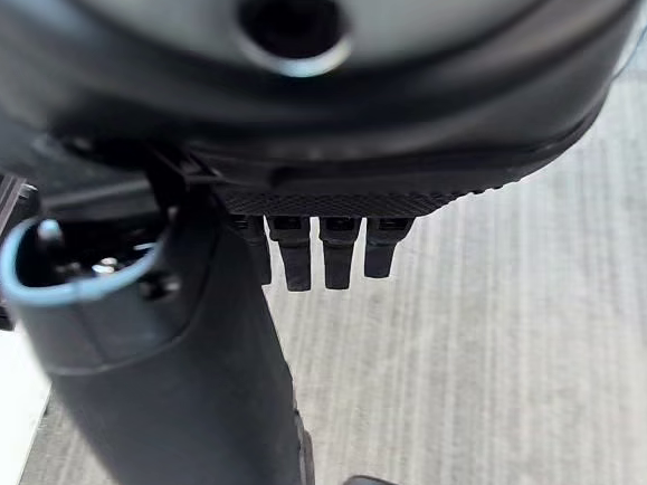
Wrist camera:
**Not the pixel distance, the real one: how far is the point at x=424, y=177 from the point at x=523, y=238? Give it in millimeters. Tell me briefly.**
Looks like 590 mm.

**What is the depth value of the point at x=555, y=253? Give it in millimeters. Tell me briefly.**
About 542 mm from the camera.

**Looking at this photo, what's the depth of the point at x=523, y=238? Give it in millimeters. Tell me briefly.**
Roughly 563 mm from the viewpoint.

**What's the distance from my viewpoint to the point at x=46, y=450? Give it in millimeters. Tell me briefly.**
It's 669 mm away.

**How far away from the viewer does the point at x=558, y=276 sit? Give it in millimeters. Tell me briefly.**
It's about 527 mm away.

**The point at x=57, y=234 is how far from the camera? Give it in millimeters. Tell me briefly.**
Its depth is about 55 mm.

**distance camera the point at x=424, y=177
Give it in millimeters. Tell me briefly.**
The point at x=424, y=177 sits about 67 mm away.

